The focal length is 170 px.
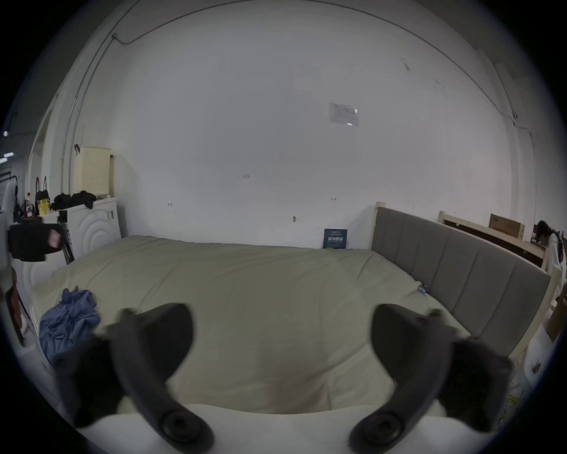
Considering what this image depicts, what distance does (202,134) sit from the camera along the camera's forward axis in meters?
1.010

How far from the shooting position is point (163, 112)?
94.2 cm

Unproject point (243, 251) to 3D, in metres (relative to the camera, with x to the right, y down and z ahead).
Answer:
(-0.245, 0.146, 0.985)

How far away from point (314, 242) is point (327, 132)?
2.613 feet

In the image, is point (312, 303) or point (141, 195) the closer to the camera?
point (312, 303)

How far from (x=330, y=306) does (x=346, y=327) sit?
10.8 cm

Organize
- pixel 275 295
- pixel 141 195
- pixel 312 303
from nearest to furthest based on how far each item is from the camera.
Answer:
1. pixel 312 303
2. pixel 275 295
3. pixel 141 195

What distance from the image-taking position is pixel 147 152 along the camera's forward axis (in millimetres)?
1019

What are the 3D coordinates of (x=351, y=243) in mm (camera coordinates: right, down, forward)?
(514, 128, 1204)

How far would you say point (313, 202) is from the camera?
1136 mm

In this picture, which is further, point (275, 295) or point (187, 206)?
point (187, 206)

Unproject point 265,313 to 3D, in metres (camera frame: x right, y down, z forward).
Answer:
(-0.058, 0.278, 0.495)

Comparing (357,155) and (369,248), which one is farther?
(369,248)

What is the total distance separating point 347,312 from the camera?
19.35 inches

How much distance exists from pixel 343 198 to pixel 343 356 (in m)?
0.996

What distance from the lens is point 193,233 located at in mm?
1179

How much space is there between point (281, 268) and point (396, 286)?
0.536 metres

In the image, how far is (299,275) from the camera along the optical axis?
2.424ft

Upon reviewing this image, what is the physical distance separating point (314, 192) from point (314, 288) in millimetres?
684

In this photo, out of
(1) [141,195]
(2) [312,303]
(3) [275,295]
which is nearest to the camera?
(2) [312,303]

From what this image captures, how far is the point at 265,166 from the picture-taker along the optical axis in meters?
1.076

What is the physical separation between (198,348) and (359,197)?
1231 millimetres

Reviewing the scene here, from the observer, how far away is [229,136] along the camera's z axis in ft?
3.353
